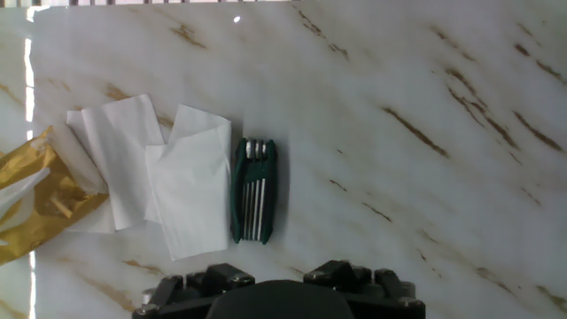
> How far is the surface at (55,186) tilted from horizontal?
Around 36 deg
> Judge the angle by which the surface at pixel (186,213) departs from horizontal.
Around 0 deg
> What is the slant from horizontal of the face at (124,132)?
Around 12 deg
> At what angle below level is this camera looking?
Around 87 deg
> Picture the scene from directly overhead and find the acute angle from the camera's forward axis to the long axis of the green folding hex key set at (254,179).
Around 4 deg
